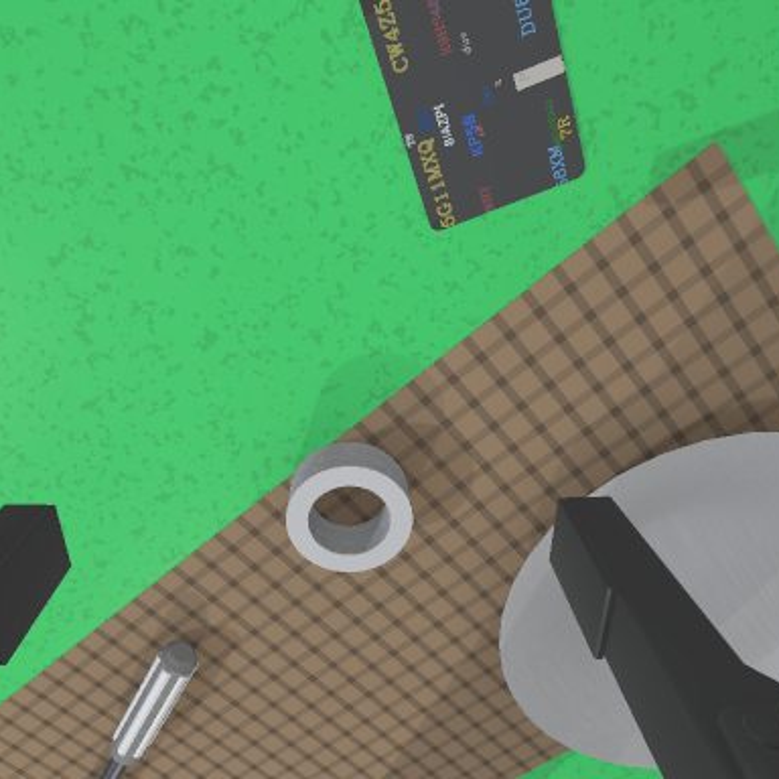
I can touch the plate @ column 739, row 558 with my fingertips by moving 176 millimeters to the right, 99 millimeters down and 112 millimeters forward.
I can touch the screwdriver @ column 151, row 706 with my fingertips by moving 83 millimeters to the left, 168 millimeters down and 93 millimeters forward.
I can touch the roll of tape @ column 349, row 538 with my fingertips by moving 7 millimeters to the right, 83 millimeters down and 105 millimeters forward.
